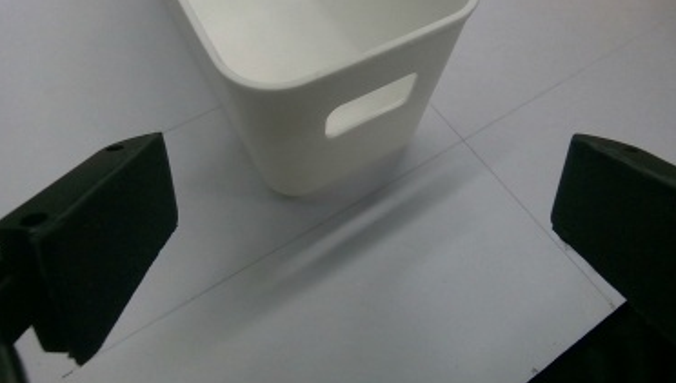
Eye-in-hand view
> Along the viewing direction, how far away is pixel x=146, y=253? Tell me briefly.
Judging by eye, pixel x=146, y=253 is 3.1 in from the camera.
> What distance is pixel x=357, y=340 from the camera at? Tell me briefly.
The camera is separated from pixel x=357, y=340 by 6.7 in.
> What's the distance to pixel x=506, y=169 from the camera position? Tell me briefly.
The distance from the camera to pixel x=506, y=169 is 8.3 in.
> Guess how far pixel x=640, y=95 is from the lens. Tell me briefly.
The range from the camera to pixel x=640, y=95 is 9.2 in.
> Distance from camera: which is greater, pixel x=360, y=207 or pixel x=500, y=46? Use a full sentence.
Of the pair pixel x=360, y=207 and pixel x=500, y=46, the one farther out is pixel x=500, y=46.
> Estimate the camera's range to pixel x=477, y=324. Use a full sentence.
The estimated depth of pixel x=477, y=324 from the camera is 6.9 in.
